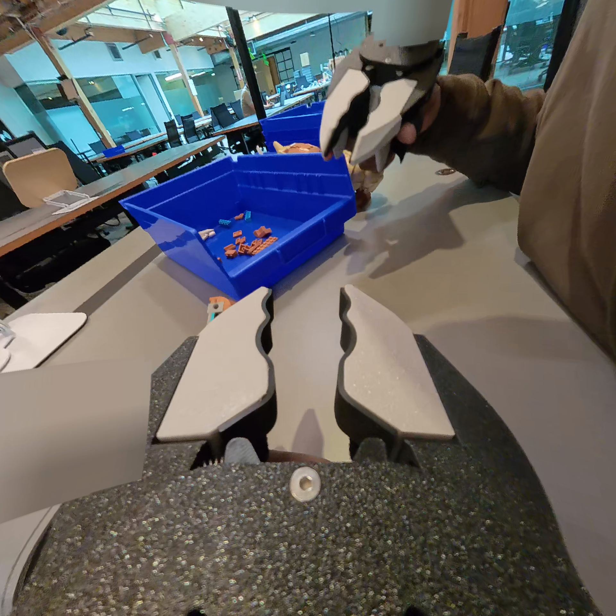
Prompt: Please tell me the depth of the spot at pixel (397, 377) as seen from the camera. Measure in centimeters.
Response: It's roughly 8 cm from the lens.

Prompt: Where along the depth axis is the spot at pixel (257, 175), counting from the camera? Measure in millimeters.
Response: Its depth is about 456 mm.

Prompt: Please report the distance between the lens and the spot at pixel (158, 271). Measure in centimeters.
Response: Somewhere near 42 cm.

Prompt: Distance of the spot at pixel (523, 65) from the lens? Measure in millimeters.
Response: Roughly 3802 mm.

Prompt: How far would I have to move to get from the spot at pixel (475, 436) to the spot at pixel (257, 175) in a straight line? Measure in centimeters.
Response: Roughly 49 cm.

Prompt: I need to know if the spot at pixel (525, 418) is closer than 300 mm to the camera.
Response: yep

